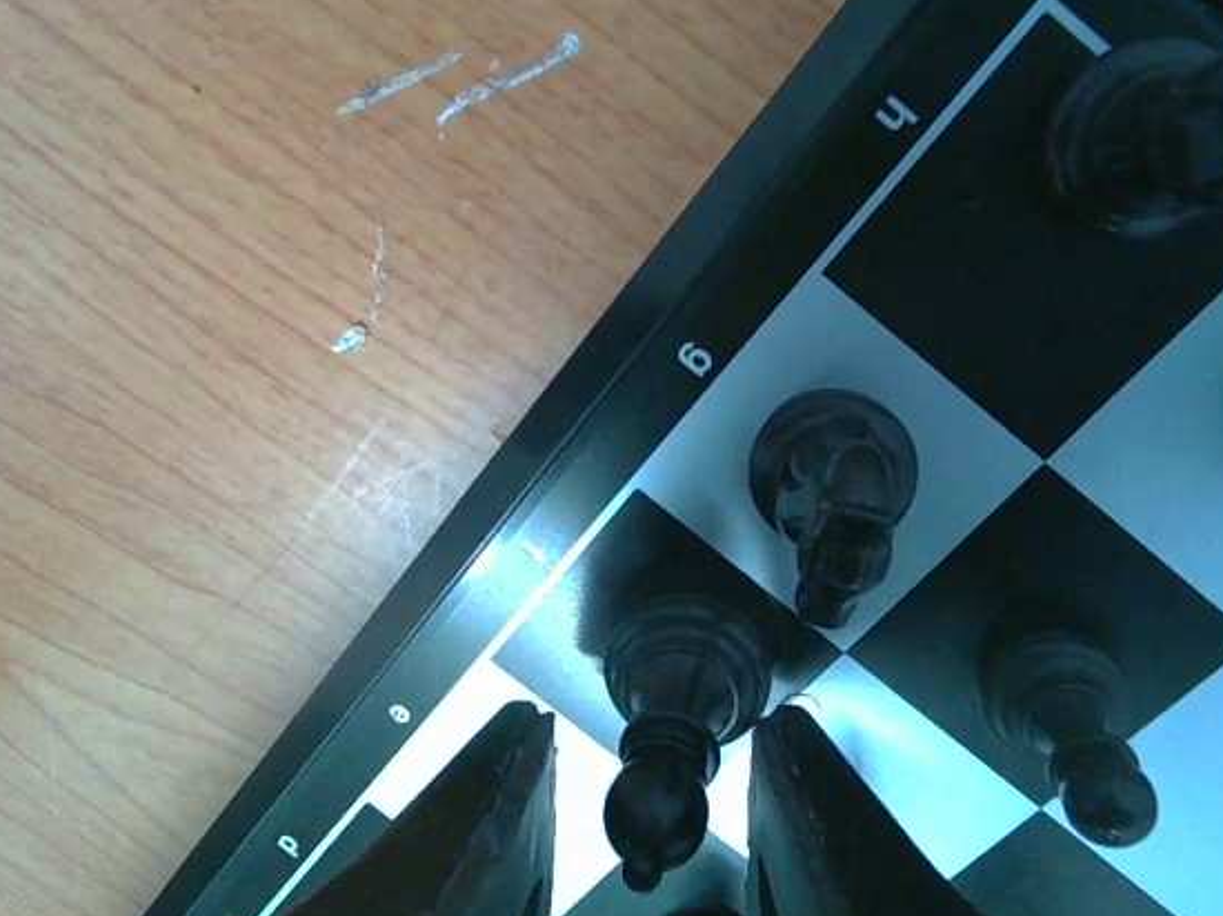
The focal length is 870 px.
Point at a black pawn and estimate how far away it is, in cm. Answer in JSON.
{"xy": [1052, 688], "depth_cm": 9.2}
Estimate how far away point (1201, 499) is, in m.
0.091
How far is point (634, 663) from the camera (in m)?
0.098
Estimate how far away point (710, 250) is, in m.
0.092
